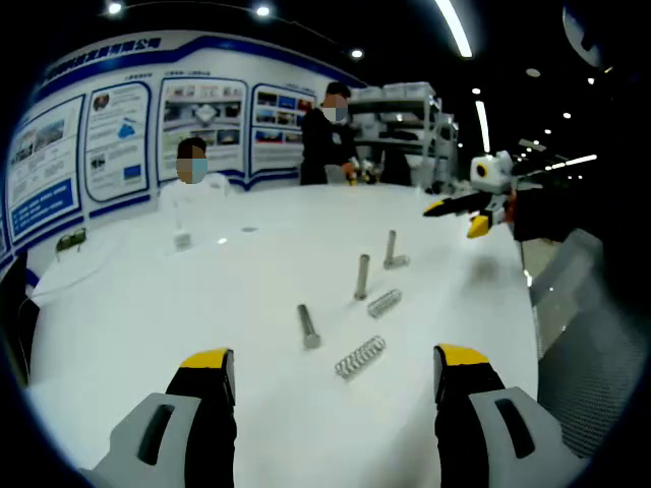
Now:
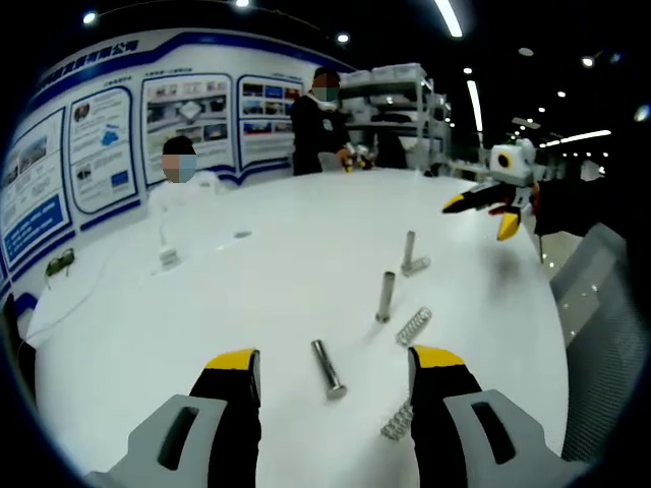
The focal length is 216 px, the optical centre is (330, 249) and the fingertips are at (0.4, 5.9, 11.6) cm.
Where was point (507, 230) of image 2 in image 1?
[477, 229]
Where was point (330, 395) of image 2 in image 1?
[307, 344]
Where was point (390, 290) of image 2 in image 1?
[365, 270]
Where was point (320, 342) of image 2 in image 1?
[304, 306]
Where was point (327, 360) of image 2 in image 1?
[308, 319]
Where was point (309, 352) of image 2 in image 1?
[295, 313]
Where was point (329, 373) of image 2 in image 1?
[308, 327]
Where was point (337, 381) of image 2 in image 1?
[313, 332]
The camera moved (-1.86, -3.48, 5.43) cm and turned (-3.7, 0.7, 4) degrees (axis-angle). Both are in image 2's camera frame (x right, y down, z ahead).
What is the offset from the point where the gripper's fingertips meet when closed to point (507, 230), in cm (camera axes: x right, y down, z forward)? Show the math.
Match in image 1: (477, 229)
Lens distortion: too large to triangulate
Depth by eye ≈ 20.7 cm
Right of the camera ≈ 22.5 cm
Down from the camera ≈ -2.4 cm
Offset = (right, down, depth) − fingertips = (22.5, -2.4, 20.7) − (0.4, 5.9, 11.6) = (22.1, -8.3, 9.1) cm
Would the fingertips close on that exact spot? no
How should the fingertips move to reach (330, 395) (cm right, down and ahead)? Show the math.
Match in image 1: (307, 344)
Lens distortion: too large to triangulate
Depth by eye ≈ 14.1 cm
Right of the camera ≈ -0.1 cm
Down from the camera ≈ 11.5 cm
Offset = (right, down, depth) − fingertips = (-0.1, 11.5, 14.1) − (0.4, 5.9, 11.6) = (-0.5, 5.6, 2.5) cm
Would the fingertips close on that exact spot? no
